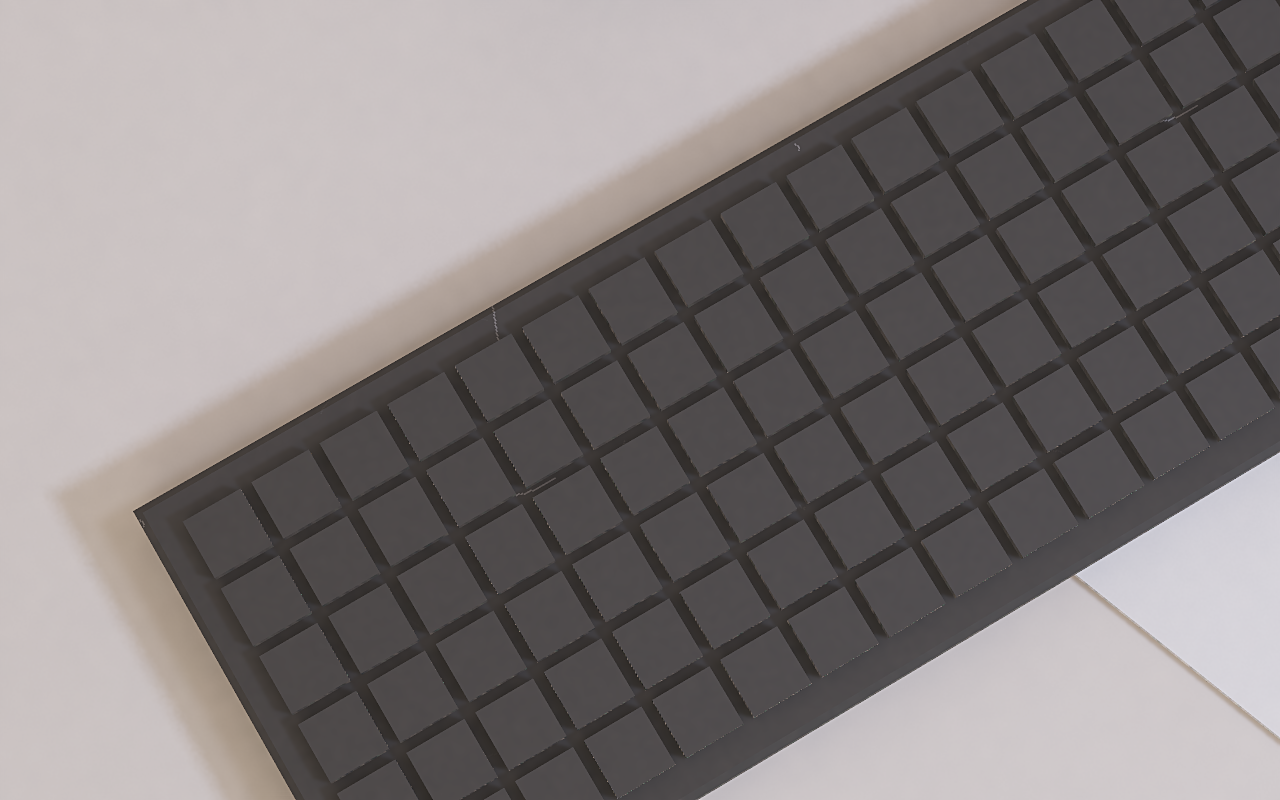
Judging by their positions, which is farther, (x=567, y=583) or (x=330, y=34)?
(x=330, y=34)

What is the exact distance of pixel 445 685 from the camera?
688 millimetres

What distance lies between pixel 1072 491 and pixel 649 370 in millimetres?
107

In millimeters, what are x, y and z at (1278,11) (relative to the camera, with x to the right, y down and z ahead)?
(161, -98, 719)

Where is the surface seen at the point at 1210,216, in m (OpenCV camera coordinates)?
(0.142, -0.046, 0.708)

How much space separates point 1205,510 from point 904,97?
12.8 centimetres

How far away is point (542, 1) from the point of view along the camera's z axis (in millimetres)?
738

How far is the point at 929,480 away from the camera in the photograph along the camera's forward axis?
695mm

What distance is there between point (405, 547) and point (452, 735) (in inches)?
1.85

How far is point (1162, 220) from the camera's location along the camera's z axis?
0.711 meters

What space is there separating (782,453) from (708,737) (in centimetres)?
7.1

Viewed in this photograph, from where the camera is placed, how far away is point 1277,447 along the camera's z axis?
701 millimetres

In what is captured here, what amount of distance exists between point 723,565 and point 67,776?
0.554ft

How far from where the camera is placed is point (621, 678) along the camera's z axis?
68.5 centimetres

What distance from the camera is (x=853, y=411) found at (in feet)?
2.291

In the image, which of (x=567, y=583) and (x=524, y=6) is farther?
(x=524, y=6)

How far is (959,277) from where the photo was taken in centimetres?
70.5

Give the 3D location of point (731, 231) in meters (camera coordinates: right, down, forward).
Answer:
(0.023, -0.042, 0.707)

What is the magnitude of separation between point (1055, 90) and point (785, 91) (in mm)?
69

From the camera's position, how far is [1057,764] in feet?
2.300
